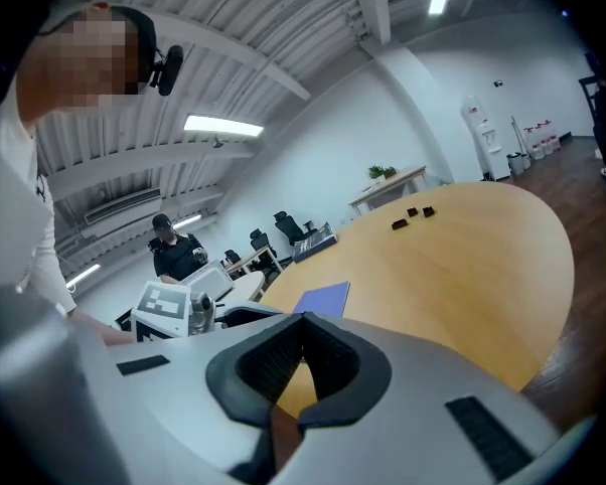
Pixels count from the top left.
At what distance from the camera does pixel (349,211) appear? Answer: Roughly 2.88m
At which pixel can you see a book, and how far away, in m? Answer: (323,297), 0.38m
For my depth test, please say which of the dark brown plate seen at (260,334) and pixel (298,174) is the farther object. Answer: Dark brown plate not found
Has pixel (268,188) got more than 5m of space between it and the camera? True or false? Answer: False
